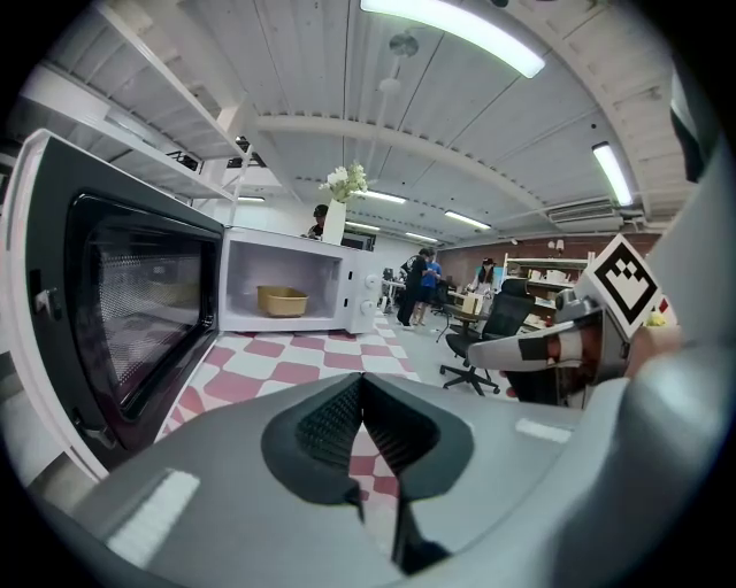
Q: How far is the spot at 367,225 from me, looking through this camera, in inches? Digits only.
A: 185.1
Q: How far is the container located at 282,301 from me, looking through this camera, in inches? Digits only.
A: 15.5
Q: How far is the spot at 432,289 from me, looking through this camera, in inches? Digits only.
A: 128.7
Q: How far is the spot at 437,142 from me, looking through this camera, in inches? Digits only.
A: 73.3
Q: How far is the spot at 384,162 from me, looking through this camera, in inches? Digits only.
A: 100.5
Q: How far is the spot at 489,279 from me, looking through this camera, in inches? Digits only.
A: 92.8
